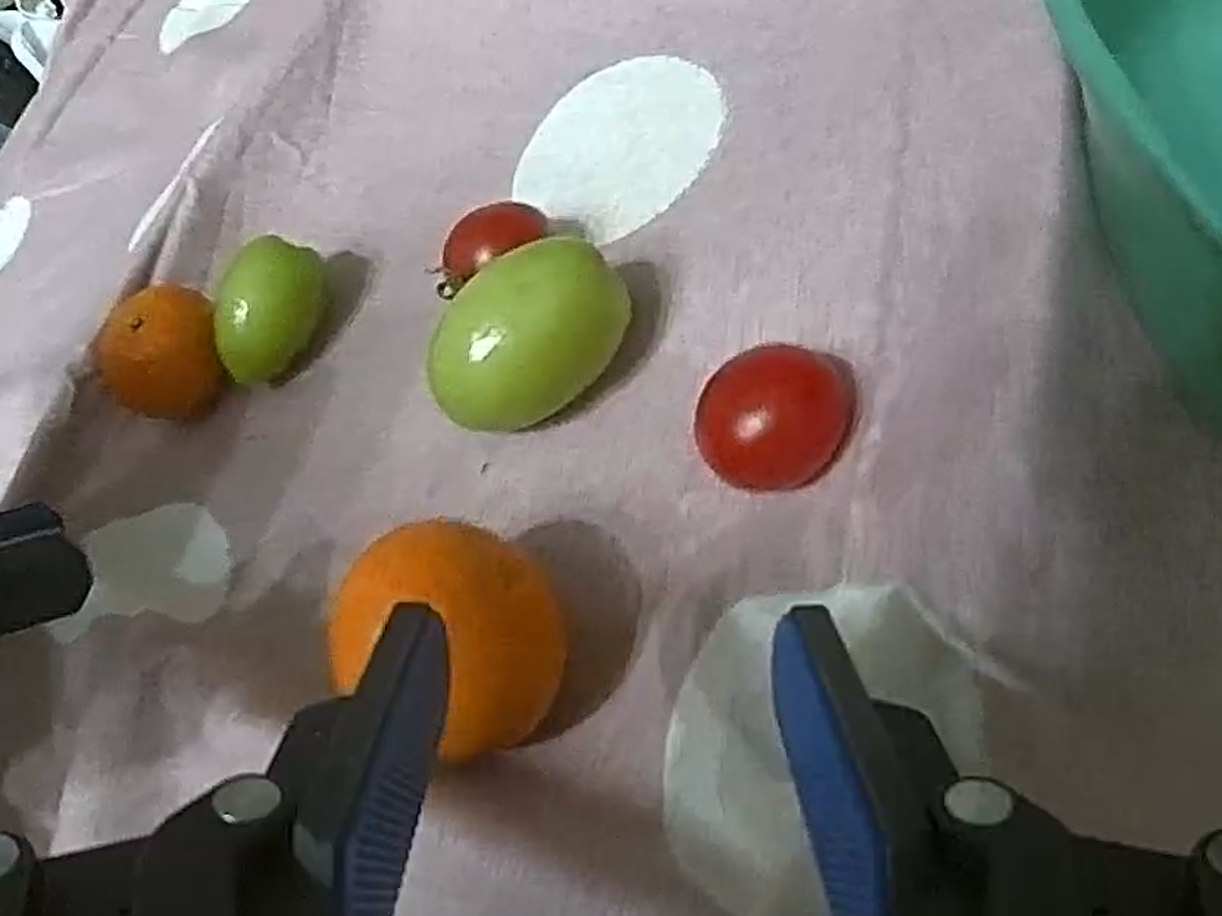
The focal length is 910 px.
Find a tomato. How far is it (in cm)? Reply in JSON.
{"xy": [778, 406], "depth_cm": 16.9}
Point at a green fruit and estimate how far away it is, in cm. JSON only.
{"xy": [534, 327], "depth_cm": 19.7}
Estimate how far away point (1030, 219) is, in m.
0.160
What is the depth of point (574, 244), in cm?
20.5
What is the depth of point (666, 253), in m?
0.229
